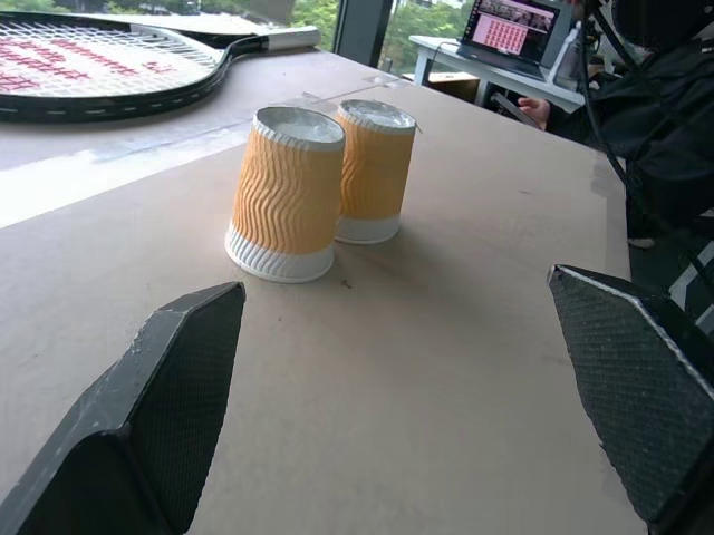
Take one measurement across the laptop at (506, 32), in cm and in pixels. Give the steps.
Actual span: about 29.5 cm
Edges: (467, 23), (548, 43)
Span in the image = sqrt((548 - 467)^2 + (43 - 23)^2) = 83 px
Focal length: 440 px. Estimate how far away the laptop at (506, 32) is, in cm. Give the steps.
Distance from the camera = focal length * actual span / span in the image = 440 * 29.5 / 83 = 156.4 cm
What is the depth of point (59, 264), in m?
0.226
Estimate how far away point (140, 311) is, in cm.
21.5
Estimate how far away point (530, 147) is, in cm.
60.4
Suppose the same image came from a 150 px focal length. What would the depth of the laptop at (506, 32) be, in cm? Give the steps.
Distance from the camera = focal length * actual span / span in the image = 150 * 29.5 / 83 = 53.3 cm
